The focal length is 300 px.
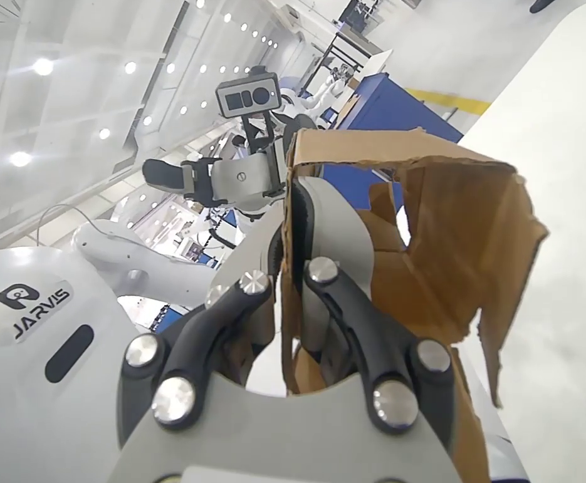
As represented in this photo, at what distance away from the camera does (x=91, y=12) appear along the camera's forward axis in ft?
10.345

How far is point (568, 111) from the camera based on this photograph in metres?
0.449

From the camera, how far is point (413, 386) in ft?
0.233

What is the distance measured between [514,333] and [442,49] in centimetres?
356.3

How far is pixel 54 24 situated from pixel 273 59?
4.251 m

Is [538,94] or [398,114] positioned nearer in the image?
[538,94]

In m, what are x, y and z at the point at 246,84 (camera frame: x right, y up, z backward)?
(-0.044, 0.164, -0.292)

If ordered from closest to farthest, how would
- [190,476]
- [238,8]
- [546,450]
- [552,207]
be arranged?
[190,476] < [546,450] < [552,207] < [238,8]

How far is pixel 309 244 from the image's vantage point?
10.4 centimetres

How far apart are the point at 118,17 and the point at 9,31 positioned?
1.506 meters

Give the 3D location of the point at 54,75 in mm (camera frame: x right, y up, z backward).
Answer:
(-2958, 2035, -3230)

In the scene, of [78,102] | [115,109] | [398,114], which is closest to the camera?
[398,114]

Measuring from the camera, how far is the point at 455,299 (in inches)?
5.92

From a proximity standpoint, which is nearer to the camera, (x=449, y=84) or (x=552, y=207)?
(x=552, y=207)

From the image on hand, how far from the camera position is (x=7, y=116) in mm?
2986

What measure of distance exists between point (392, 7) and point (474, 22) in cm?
308.8

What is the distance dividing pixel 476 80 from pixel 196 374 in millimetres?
2755

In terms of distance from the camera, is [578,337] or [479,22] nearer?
[578,337]

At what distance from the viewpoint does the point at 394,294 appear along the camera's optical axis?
0.173m

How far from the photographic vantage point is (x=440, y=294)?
0.161 m

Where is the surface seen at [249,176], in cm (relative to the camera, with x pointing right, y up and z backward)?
(-3.6, 6.1, -27.1)

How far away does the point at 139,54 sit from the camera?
425.6cm

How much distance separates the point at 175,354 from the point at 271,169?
8.38 inches
